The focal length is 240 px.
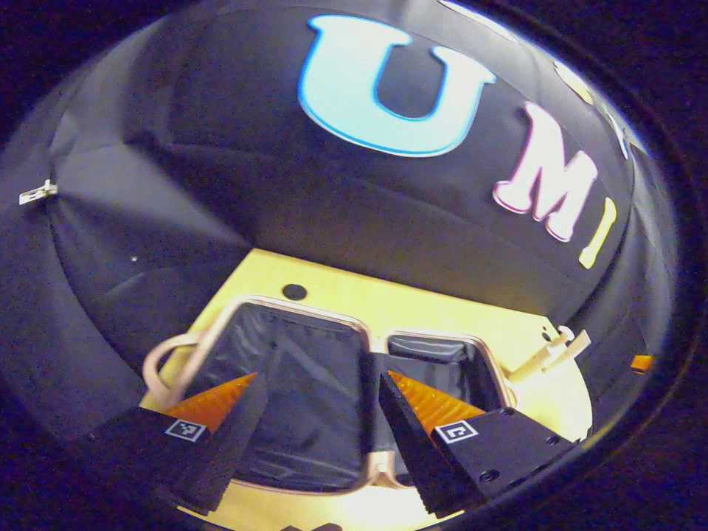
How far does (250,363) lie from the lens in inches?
10.35

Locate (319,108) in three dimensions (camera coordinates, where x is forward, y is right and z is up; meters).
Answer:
(0.283, -0.044, 0.270)

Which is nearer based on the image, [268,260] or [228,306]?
[228,306]

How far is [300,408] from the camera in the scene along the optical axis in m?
0.228

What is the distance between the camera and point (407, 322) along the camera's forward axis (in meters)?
0.509

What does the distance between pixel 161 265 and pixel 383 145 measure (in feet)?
1.788

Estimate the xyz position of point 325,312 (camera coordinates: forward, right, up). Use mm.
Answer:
(363, -43, -82)

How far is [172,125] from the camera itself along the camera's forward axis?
268mm

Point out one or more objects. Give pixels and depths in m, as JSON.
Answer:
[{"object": "table", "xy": [443, 310], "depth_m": 0.584}, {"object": "suitcase", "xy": [296, 391], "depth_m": 0.249}]

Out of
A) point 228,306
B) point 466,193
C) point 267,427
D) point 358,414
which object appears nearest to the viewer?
point 267,427

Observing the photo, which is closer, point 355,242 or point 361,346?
point 361,346

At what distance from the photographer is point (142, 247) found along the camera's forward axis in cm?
36.4

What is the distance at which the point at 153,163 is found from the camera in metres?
0.308

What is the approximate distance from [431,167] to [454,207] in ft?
0.346

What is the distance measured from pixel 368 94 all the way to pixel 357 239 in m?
0.322

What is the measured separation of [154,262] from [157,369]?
0.320 meters

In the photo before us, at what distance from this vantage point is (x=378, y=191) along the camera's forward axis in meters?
0.403

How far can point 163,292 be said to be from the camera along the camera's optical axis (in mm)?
442
